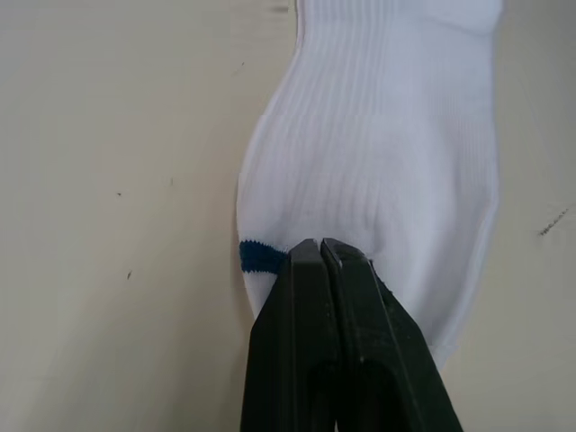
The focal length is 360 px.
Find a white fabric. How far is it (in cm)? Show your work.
Position in the image: (373, 153)
Edges: (257, 126), (497, 189)
Size in pixels = √((497 - 257)² + (189 - 126)²) = 248 px
True size ≈ 8.3 cm
Depth = focal length · true size / size in pixels = 360 · 8.3 / 248 = 12.0 cm
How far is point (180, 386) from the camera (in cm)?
9.4
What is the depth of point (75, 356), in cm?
10.0
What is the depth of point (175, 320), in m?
0.101
